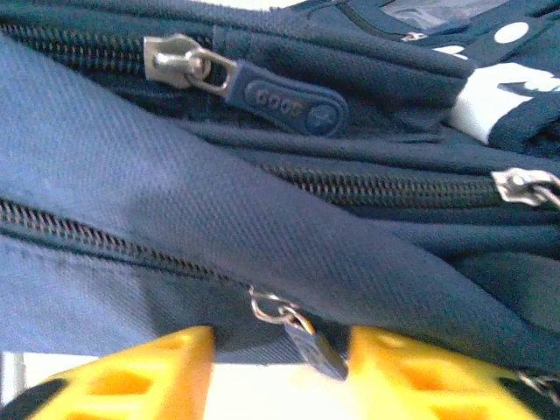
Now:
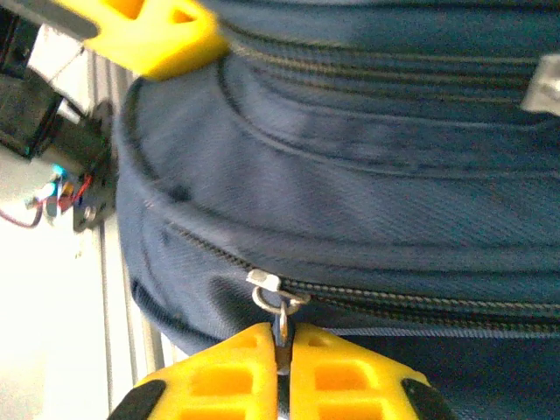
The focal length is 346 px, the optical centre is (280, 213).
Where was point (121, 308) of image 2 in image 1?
out of view
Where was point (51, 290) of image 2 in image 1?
out of view
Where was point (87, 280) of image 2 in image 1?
out of view
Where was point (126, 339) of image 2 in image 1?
out of view
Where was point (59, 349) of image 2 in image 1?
out of view
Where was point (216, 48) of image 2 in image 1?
out of view
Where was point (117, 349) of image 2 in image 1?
out of view
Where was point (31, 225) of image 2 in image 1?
out of view
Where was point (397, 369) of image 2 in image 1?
on the gripper
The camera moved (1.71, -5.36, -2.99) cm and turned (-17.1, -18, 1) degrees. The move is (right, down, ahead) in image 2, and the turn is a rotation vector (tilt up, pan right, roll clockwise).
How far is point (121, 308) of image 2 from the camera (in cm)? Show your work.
In image 1: out of view, so can't triangulate
Depth ≈ 32.2 cm
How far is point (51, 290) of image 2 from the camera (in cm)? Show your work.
In image 1: out of view, so can't triangulate
Depth ≈ 39.2 cm
